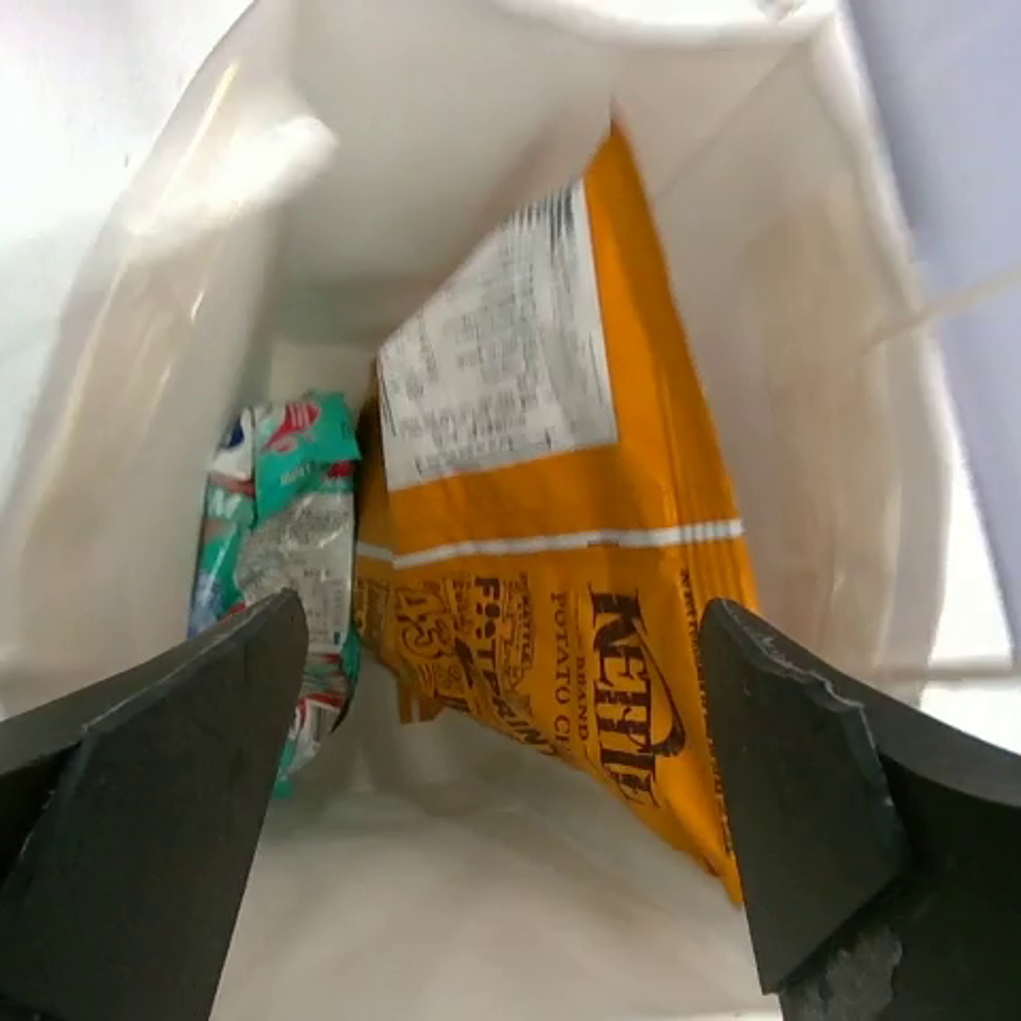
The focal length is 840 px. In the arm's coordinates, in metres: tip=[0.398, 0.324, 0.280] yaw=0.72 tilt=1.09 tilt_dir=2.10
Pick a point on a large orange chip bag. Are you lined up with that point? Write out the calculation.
Large orange chip bag: pixel (560, 575)
Going straight down, the gripper lands at: (364, 639)
Gap right in the picture ~ 0.031 m
Gap up in the picture ~ 0.014 m
Picture right, in the arm's axes = (cos(yaw), sin(yaw)) = (cos(0.72), sin(0.72)) = (0.752, 0.659)
Picture up, in the arm's axes = (-sin(yaw), cos(yaw)) = (-0.659, 0.752)
Move = gap right * picture right + gap up * picture up = 0.031 * (0.752, 0.659) + 0.014 * (-0.659, 0.752) = (0.014, 0.031) m
Target = tip + move = (0.398, 0.324) + (0.014, 0.031) = (0.412, 0.355) m
Length of the move = sqrt(0.014**2 + 0.031**2) = 0.034 m
Lined up (within 0.02 m)? 0.034 >= 0.02, so no
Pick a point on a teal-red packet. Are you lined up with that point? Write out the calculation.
Teal-red packet: pixel (269, 551)
Going straight down, the gripper lands at: (364, 639)
Gap right in the picture ~ -0.037 m
Gap up in the picture ~ 0.031 m
Picture right, in the arm's axes = (cos(yaw), sin(yaw)) = (cos(0.72), sin(0.72)) = (0.752, 0.659)
Picture up, in the arm's axes = (-sin(yaw), cos(yaw)) = (-0.659, 0.752)
Move = gap right * picture right + gap up * picture up = -0.037 * (0.752, 0.659) + 0.031 * (-0.659, 0.752) = (-0.048, -0.001) m
Target = tip + move = (0.398, 0.324) + (-0.048, -0.001) = (0.350, 0.323) m
Length of the move = sqrt((-0.048)**2 + (-0.001)**2) = 0.048 m
Lined up (within 0.02 m)? 0.048 >= 0.02, so no
